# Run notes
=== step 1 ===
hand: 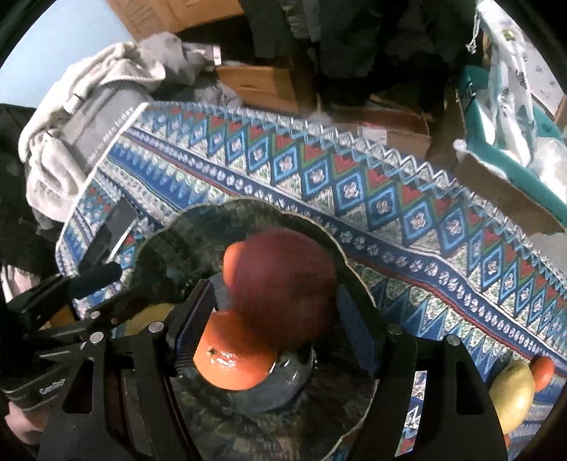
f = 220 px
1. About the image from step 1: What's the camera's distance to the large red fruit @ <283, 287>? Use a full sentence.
The large red fruit @ <283, 287> appears at a camera distance of 12.1 centimetres.
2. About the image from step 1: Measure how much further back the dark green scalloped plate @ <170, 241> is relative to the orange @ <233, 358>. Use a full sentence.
The range offset of the dark green scalloped plate @ <170, 241> beyond the orange @ <233, 358> is 8.7 centimetres.
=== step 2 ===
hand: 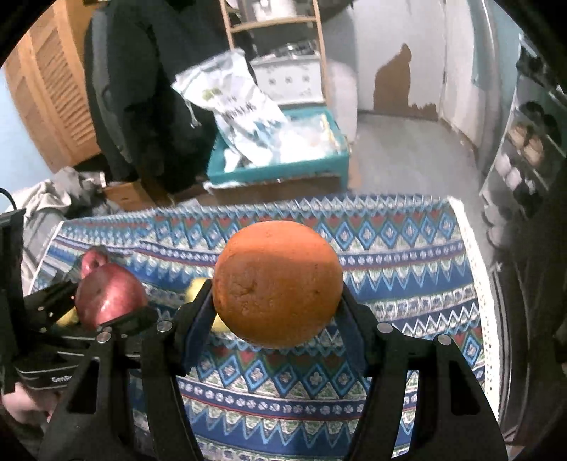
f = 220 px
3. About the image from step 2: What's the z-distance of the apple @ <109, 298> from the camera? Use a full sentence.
Seen from the camera, the apple @ <109, 298> lies at a depth of 12.6 centimetres.
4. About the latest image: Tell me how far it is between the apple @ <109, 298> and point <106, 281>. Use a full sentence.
The vector from the apple @ <109, 298> to point <106, 281> has a length of 1.5 centimetres.
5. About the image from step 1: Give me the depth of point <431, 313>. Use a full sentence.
The z-distance from the camera to point <431, 313> is 12.4 centimetres.
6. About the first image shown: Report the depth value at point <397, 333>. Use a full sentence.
The image puts point <397, 333> at a depth of 6.8 centimetres.
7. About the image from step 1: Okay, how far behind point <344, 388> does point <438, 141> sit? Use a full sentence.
Seen from the camera, point <438, 141> lies further off than point <344, 388> by about 23.1 centimetres.
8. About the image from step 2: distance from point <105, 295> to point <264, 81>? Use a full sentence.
The direct distance between point <105, 295> and point <264, 81> works out to 70.5 centimetres.
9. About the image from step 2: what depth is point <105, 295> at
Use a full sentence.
Along the camera's viewing axis, point <105, 295> is 12.6 centimetres out.
